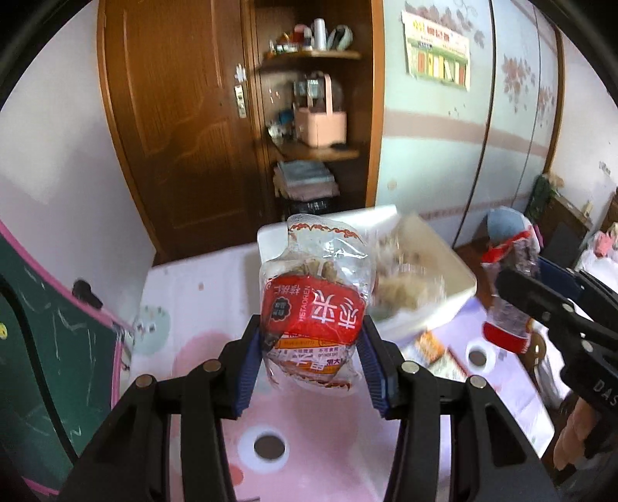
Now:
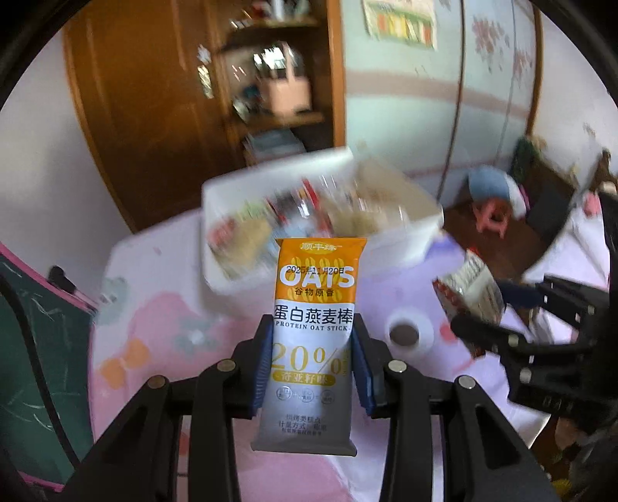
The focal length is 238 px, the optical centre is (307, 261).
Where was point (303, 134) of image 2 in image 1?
[336, 168]
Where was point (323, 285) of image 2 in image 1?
hidden
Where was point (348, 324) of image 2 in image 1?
hidden
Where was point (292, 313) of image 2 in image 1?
hidden
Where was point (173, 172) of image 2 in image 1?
[200, 188]
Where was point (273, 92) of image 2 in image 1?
[310, 123]
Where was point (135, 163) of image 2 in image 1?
[163, 175]
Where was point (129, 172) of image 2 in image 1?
[155, 183]
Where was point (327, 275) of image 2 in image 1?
hidden
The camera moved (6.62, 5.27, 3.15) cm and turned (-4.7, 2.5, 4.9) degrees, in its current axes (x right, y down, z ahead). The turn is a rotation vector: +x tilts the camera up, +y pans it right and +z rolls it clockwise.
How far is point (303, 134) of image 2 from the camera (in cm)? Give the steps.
In image 1: (336, 168)
Lens distortion: too large to triangulate
Estimated depth ≈ 108.8 cm
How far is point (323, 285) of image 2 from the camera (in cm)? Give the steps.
In image 1: hidden, so can't triangulate
Estimated depth ≈ 11.8 cm
